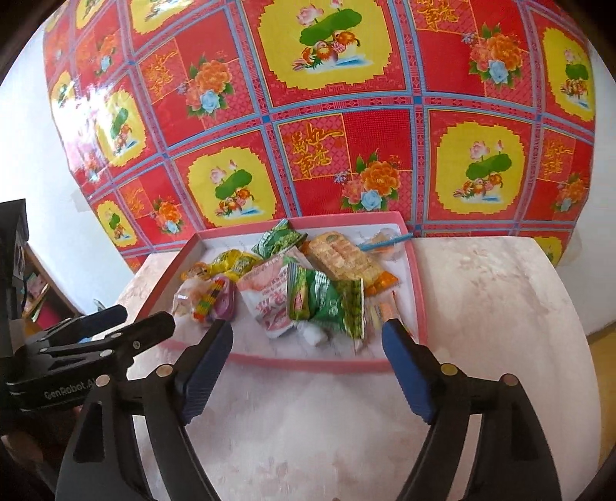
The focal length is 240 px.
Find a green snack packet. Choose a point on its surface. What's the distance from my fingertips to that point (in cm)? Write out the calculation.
Where the fingertips would meet: at (311, 323), depth ≈ 12.9 cm
Green snack packet: at (281, 237), depth ≈ 25.8 cm
Ahead = object depth - fingertip depth = 25.8 - 12.9 = 12.9 cm
Right of the fingertips ≈ -3.2 cm
Down from the fingertips ≈ -5.9 cm
Straight-line distance = √(ahead² + right² + down²) = √(12.9² + (-3.2)² + (-5.9)²) = 14.5 cm
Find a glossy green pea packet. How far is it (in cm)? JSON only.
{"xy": [332, 305], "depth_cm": 16.1}
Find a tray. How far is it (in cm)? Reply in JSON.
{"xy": [287, 352], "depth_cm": 18.5}
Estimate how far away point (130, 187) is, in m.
0.281
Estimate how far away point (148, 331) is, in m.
0.115
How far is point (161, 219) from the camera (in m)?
0.320
